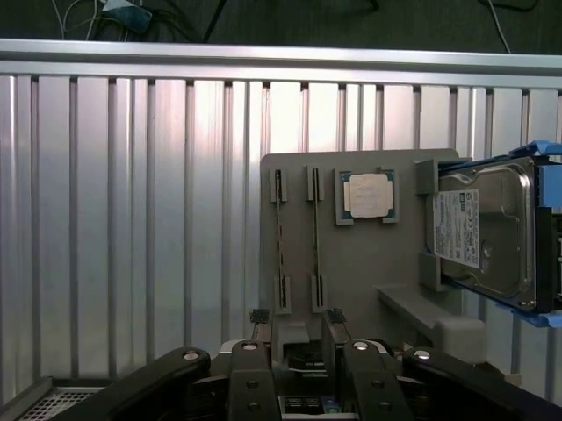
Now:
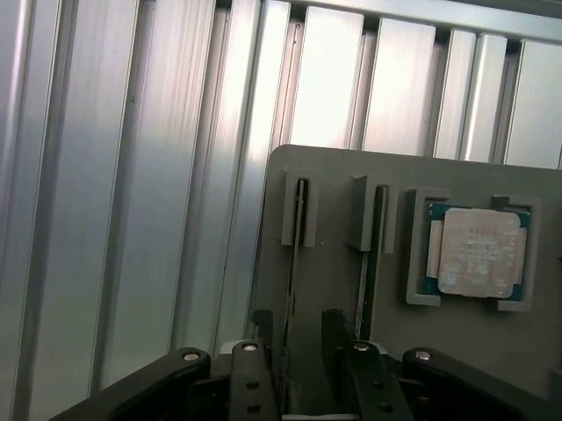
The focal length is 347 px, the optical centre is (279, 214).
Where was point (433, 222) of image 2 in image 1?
[344, 183]
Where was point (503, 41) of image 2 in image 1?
[373, 86]
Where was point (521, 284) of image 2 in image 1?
[393, 208]
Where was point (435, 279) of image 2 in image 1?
[349, 211]
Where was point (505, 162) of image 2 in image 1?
[383, 148]
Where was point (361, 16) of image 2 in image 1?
[298, 83]
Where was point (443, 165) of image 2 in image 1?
[347, 154]
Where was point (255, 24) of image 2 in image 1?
[245, 94]
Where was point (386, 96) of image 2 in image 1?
[317, 122]
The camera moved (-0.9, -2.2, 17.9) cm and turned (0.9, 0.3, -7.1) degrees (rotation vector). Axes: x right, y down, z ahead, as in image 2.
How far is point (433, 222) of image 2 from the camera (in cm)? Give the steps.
Match in image 1: (344, 183)
Lens distortion: small
Corrected for the turn = (344, 183) rotated by (-0.9, -0.3, 7.1) degrees = (345, 197)
Shift in x = 345 - 433 = -88 px
Pixels from centre = 345 - 279 = 66 px
Depth = (focal length * move right - pixels from centre * move ahead) / shift = (347 * (-0.9) - 66 * 17.9) / (-88) = (-312.3 - 1181.4) / (-88) = -1493.7 / (-88) = 17.0 cm
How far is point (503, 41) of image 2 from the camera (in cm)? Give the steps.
Match in image 1: (373, 86)
Lens distortion: small
Corrected for the turn = (373, 86) rotated by (-0.9, -0.3, 7.1) degrees = (385, 105)
Shift in x = 385 - 503 = -118 px
Pixels from centre = 385 - 279 = 106 px
Depth = (focal length * move right - pixels from centre * move ahead) / shift = (347 * (-0.9) - 106 * 17.9) / (-118) = (-312.3 - 1897.4) / (-118) = -2209.7 / (-118) = 18.7 cm
